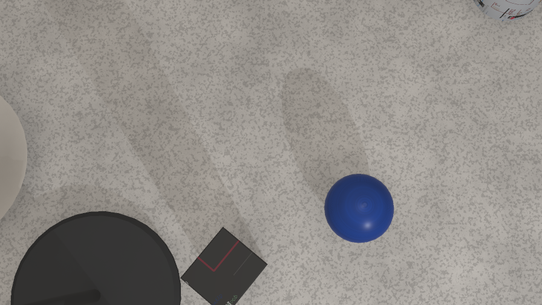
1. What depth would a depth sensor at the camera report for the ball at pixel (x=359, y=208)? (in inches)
about 20.0 inches
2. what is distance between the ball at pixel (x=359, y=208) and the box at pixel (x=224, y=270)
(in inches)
about 7.1 inches
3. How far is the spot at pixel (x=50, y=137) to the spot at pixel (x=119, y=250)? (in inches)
about 5.7 inches
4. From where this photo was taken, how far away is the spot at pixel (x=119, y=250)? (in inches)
about 21.5 inches
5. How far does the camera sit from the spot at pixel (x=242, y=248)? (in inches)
about 14.6 inches
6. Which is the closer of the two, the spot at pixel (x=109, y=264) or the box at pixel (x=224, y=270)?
the box at pixel (x=224, y=270)
